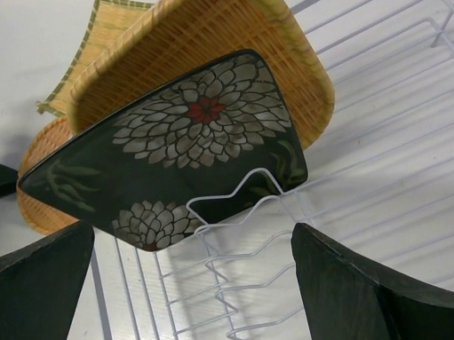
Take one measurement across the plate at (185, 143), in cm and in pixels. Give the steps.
Physical size ≈ 18.5 cm
Edge pixels: (65, 212), (286, 109)
Size in pixels = √((286 − 65)² + (212 − 109)²) = 244 px
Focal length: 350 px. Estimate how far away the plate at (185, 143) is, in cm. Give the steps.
Distance = focal length × physical size / size in pixels = 350 × 18.5 / 244 = 26.5 cm
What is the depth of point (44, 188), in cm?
24.4
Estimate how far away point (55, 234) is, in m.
0.124
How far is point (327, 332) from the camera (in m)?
0.106
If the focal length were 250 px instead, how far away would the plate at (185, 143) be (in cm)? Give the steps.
Distance = focal length × physical size / size in pixels = 250 × 18.5 / 244 = 19.0 cm
